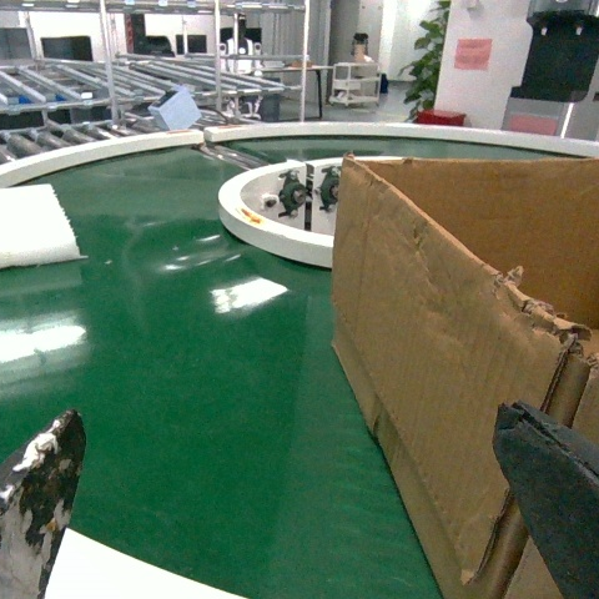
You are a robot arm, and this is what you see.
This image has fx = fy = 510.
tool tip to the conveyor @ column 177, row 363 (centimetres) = 42
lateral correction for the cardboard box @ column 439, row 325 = right
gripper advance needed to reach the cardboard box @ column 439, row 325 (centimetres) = 15
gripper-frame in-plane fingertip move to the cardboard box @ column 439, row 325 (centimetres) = right 9; down 7
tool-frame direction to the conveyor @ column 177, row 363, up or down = down
